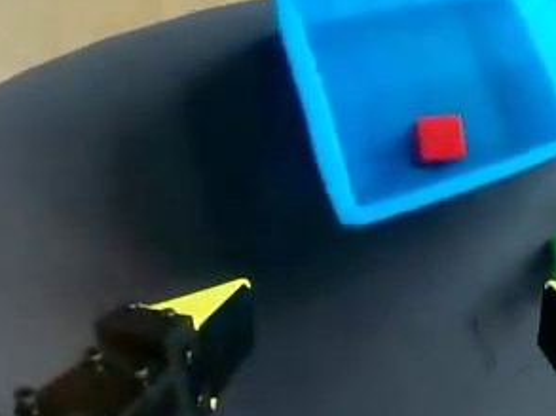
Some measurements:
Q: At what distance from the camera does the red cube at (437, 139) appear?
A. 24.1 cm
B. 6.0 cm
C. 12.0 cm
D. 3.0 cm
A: A
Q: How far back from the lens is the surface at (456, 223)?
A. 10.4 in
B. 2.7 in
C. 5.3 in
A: A
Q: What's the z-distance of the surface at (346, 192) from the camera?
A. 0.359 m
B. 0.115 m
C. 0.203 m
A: C
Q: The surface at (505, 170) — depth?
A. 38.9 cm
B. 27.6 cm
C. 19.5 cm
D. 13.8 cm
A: C
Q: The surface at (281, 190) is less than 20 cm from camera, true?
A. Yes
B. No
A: B
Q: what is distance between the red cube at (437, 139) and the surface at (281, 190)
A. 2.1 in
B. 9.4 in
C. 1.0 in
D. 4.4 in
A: D
